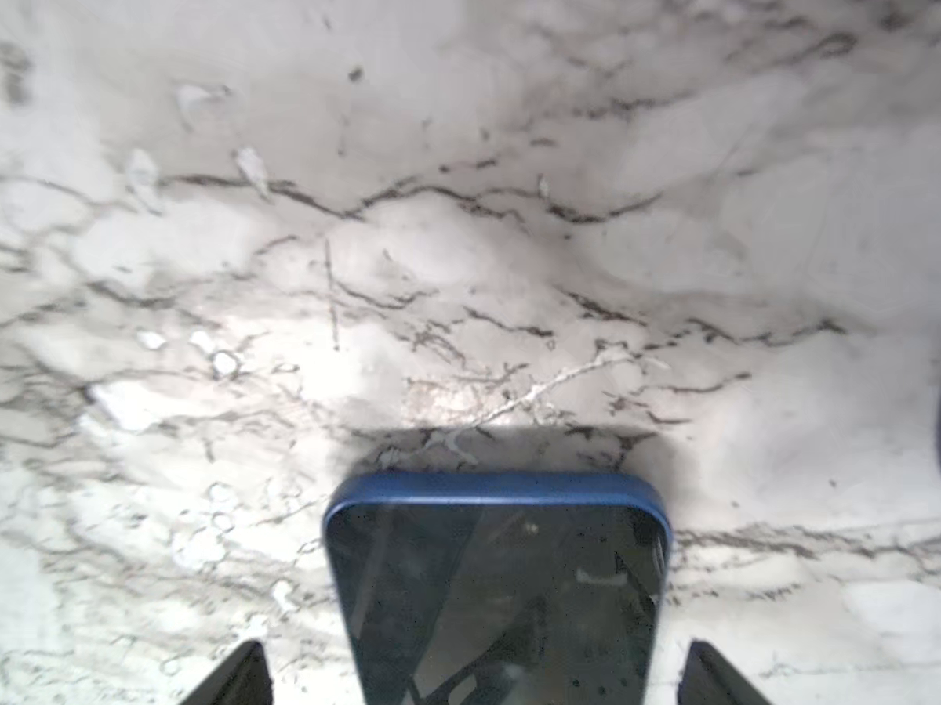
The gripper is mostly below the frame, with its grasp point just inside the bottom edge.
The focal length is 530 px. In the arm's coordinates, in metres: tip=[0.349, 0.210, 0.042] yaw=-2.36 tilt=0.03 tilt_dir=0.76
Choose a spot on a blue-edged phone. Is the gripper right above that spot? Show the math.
Blue-edged phone: pixel (499, 575)
Spot straight below the gripper: (488, 575)
Gap right in the image ≈ 0.002 m
Gap up in the image ≈ 0.001 m
Image right, in the arm's axes = (cos(yaw), sin(yaw)) = (cos(-2.36), sin(-2.36)) = (-0.710, -0.704)
Image up, in the arm's axes = (-sin(yaw), cos(yaw)) = (0.704, -0.710)
Move = gap right × image right + gap up × image up = 0.002 × (-0.710, -0.704) + 0.001 × (0.704, -0.710) = (-0.001, -0.002) m
Target = tip + move = (0.349, 0.210) + (-0.001, -0.002) = (0.348, 0.208) m
Length of the move = √((-0.001)² + (-0.002)²) = 0.002 m
Lined up (within 0.02 m)? 0.002 < 0.02, so yes
